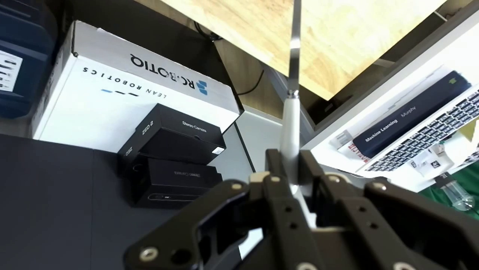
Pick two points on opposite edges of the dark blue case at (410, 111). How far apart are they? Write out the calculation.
True span ≈ 4.8 cm
Opposite edges: (405, 104), (419, 123)
Span in pixels = √((419 − 405)² + (123 − 104)²) = 24 px
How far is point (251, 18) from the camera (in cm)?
38.7
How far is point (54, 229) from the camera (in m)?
0.530
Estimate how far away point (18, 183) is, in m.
0.534
